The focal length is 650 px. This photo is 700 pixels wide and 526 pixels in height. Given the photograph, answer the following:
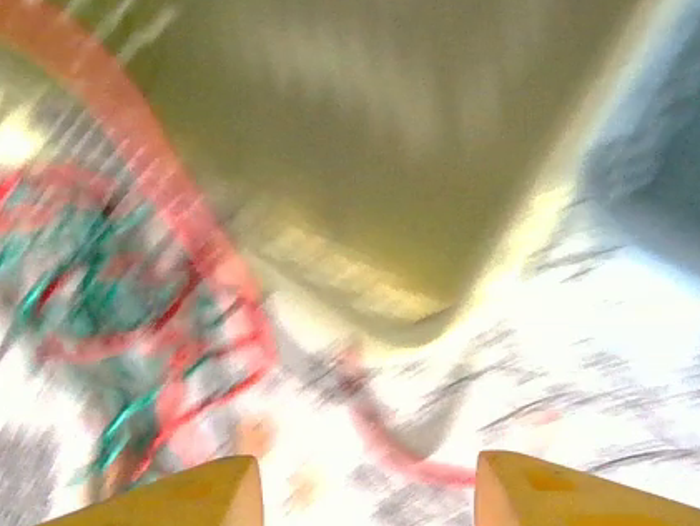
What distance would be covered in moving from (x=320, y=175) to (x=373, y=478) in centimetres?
11.2

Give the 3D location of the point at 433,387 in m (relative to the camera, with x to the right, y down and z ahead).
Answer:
(0.029, 0.042, 0.224)

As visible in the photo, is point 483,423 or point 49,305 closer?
point 483,423

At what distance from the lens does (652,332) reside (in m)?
0.204

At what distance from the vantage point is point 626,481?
19.9cm

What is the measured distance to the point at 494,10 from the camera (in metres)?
0.237

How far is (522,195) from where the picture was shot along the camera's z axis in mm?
220

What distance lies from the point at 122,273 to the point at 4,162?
96 mm

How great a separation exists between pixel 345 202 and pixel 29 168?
16.4cm

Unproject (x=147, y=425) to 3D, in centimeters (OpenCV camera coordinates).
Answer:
(-8.0, 6.4, 25.9)

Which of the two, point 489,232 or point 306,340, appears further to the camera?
point 306,340

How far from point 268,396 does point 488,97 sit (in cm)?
13.6

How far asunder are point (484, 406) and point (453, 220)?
0.064 m

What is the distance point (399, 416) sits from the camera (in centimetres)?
22.6

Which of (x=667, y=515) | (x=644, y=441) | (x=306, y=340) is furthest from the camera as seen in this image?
(x=306, y=340)

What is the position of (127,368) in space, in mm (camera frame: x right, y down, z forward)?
(-91, 43, 267)

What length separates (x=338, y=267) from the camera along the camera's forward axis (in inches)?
9.49

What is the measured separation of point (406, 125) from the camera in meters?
0.241

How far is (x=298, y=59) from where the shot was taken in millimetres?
262

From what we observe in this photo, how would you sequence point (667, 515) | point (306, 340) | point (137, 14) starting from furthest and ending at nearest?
point (137, 14) > point (306, 340) > point (667, 515)

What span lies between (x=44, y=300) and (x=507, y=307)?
20.1 cm

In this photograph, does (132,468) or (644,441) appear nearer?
(644,441)

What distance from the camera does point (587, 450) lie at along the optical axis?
0.204 m
